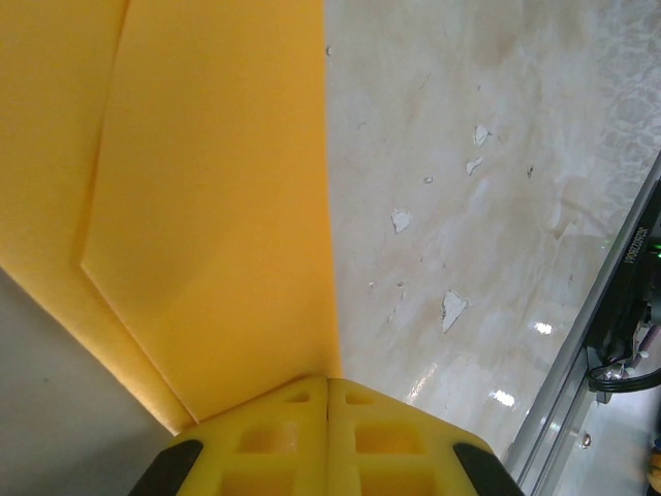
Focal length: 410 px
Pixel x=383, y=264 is 0.000 metres above the table.
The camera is 0.066 metres above the table.
